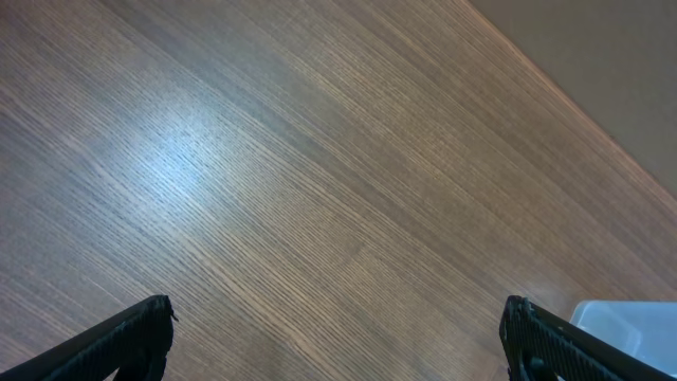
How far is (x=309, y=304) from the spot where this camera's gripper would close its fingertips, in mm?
186

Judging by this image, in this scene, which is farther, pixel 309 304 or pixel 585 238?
pixel 585 238

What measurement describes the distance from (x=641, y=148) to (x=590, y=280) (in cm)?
16.1

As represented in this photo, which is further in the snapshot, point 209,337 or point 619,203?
point 619,203

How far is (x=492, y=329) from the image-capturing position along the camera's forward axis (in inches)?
11.87

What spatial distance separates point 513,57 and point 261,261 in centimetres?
33.4

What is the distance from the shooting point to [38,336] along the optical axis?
0.228 m

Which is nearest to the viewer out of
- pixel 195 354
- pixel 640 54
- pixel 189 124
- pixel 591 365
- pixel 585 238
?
pixel 591 365

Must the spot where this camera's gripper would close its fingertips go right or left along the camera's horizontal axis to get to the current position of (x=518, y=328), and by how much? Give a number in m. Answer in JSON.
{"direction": "right", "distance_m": 0.046}

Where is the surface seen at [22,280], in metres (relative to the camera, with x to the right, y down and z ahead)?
(-0.216, 0.061, 0.232)

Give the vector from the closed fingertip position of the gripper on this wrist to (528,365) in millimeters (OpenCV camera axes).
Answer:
(47, 9, -12)

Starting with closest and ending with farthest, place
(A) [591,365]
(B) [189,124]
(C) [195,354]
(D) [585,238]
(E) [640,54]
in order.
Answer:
(A) [591,365], (C) [195,354], (B) [189,124], (E) [640,54], (D) [585,238]

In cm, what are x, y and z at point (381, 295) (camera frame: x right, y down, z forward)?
(3.4, 8.7, 28.5)

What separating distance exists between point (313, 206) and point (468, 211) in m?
0.145

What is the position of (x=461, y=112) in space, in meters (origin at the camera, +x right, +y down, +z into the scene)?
(0.120, -0.078, 0.339)

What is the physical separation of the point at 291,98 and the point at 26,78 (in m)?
0.199

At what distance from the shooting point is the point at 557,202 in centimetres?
34.4

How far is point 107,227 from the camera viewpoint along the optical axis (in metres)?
0.249

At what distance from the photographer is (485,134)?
13.39 inches

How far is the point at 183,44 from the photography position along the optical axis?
0.948 ft

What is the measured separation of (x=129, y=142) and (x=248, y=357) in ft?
0.614

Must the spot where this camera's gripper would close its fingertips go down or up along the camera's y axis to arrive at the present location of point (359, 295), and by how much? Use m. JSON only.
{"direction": "down", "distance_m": 0.052}

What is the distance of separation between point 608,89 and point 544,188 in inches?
4.76

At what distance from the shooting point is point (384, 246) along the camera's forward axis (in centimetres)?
29.4

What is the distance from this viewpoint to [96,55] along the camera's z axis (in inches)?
10.69

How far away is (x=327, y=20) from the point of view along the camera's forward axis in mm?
325

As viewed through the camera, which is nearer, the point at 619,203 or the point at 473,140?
the point at 473,140
